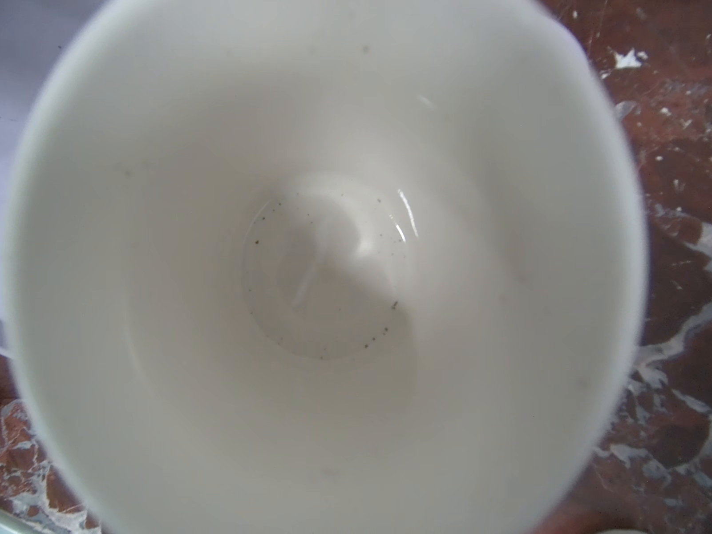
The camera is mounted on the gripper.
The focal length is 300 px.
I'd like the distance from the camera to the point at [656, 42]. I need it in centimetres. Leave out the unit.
16.7

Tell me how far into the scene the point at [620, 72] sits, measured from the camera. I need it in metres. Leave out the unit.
0.166

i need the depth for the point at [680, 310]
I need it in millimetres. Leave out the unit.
162

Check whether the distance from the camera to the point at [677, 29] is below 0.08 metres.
no

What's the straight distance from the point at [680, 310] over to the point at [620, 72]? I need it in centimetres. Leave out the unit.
11.2

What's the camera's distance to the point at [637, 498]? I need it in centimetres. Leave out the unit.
15.6

